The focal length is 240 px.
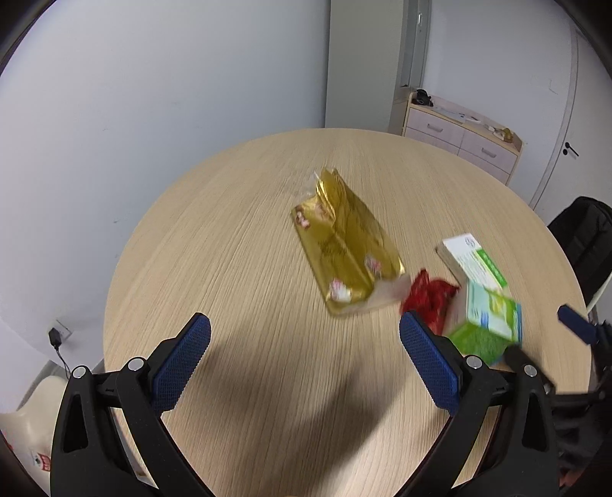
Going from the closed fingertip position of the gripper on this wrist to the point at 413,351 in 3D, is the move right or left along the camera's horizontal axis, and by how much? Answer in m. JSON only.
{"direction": "right", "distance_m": 0.050}

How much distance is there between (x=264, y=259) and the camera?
0.838ft

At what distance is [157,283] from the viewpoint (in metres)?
0.23

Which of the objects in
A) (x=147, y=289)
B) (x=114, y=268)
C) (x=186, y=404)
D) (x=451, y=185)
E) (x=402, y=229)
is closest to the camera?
(x=186, y=404)

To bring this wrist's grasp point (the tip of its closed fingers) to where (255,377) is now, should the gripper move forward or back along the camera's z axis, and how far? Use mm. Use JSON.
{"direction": "forward", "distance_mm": 39}

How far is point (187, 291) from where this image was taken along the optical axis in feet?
0.73

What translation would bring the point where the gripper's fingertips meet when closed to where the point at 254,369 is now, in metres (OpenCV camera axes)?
(-0.041, 0.063, 0.043)

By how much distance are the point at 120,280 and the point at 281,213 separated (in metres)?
0.23

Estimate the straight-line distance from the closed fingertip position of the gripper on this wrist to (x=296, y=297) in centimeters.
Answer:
9.4

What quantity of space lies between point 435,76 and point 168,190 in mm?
1941

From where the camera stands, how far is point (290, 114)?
3.409ft

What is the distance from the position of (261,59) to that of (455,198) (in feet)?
2.94

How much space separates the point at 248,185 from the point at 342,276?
227mm

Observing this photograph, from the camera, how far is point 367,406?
152mm

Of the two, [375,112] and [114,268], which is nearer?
[114,268]

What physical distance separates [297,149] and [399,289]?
377 millimetres

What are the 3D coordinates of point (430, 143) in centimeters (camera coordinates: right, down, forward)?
(81.3, -69.1, 123.1)

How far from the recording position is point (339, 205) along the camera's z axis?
24.7cm

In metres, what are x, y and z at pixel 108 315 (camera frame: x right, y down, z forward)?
(-0.223, 0.073, 0.193)

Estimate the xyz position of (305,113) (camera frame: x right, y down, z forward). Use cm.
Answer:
(1.2, -74.6, 111.9)

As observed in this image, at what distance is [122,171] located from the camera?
1.791 feet

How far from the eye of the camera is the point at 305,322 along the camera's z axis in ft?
0.67

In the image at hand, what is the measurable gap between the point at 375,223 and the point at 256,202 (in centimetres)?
19.1

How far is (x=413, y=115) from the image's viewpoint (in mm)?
1192

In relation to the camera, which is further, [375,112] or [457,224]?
[375,112]

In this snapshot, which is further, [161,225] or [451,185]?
[451,185]

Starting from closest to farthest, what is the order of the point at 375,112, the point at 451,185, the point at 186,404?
1. the point at 186,404
2. the point at 451,185
3. the point at 375,112
